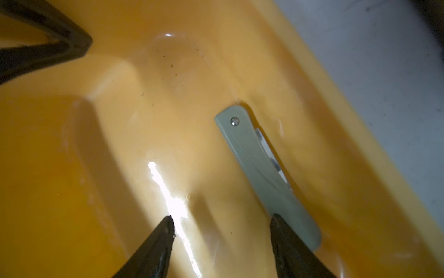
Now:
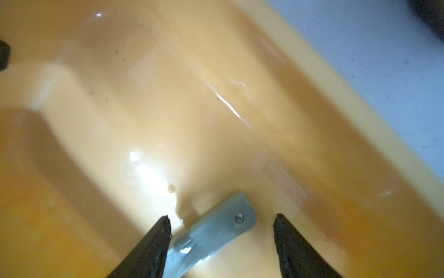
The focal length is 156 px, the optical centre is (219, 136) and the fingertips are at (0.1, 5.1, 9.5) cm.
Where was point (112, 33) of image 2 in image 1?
[173, 51]
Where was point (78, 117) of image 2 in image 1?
[123, 113]
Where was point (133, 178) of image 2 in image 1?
[156, 176]
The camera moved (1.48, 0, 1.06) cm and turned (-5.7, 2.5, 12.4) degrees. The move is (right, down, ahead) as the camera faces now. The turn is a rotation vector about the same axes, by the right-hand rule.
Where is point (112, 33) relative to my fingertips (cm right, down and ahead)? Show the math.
In image 1: (173, 51)
Lens distortion: small
Without the rotation = (173, 51) rotated by (5.7, -2.5, -12.4) degrees = (142, 42)
Shift in x = 142 - 112 = 30 px
Pixels from centre = 142 - 219 = -77 px
Depth = (focal length * move right - pixels from centre * move ahead) / shift = (156 * 1.48 - (-77) * 1.06) / 30 = (230.88 - (-81.62)) / 30 = 312.5 / 30 = 10.4 cm
Right of the camera ≈ -7.2 cm
Down from the camera ≈ -6.4 cm
Offset = (right, down, depth) - fingertips = (-7.2, -6.4, 10.4) - (0.1, 5.1, 9.5) = (-7.3, -11.5, 0.9) cm
Is that point where the fingertips would close? no
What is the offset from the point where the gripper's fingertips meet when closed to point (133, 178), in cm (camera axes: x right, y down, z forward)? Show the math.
In image 1: (156, 176)
Lens distortion: small
Without the rotation = (156, 176) rotated by (5.7, -2.5, -12.4) degrees = (158, 174)
Shift in x = 158 - 133 = 25 px
Pixels from centre = 158 - 219 = -61 px
Depth = (focal length * move right - pixels from centre * move ahead) / shift = (156 * 1.48 - (-61) * 1.06) / 25 = (230.88 - (-64.66)) / 25 = 295.54 / 25 = 11.8 cm
Right of the camera ≈ -6.5 cm
Down from the camera ≈ 3.0 cm
Offset = (right, down, depth) - fingertips = (-6.5, 3.0, 11.8) - (0.1, 5.1, 9.5) = (-6.6, -2.1, 2.3) cm
Is that point where the fingertips would close? no
